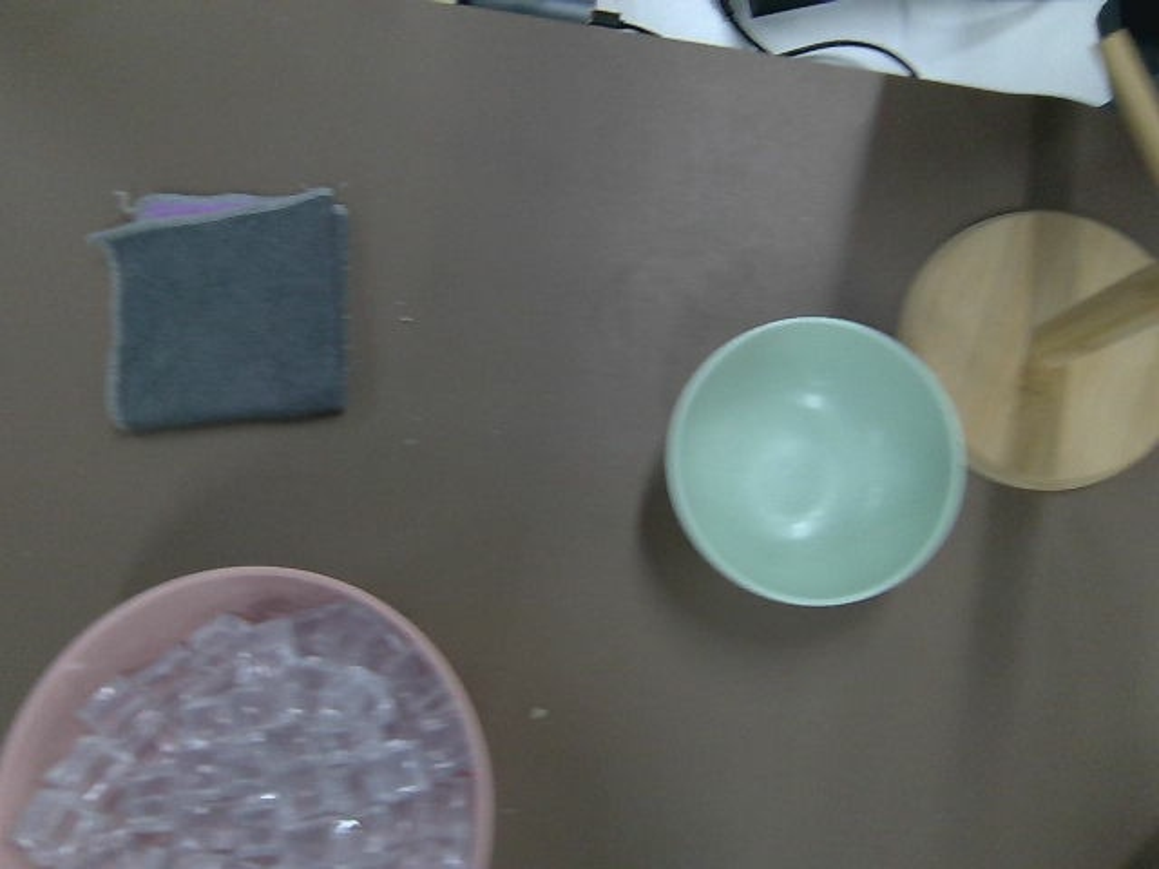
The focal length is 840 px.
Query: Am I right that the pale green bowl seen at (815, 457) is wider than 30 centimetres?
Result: No.
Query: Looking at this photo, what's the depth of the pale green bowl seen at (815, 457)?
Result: Around 17.0 inches.
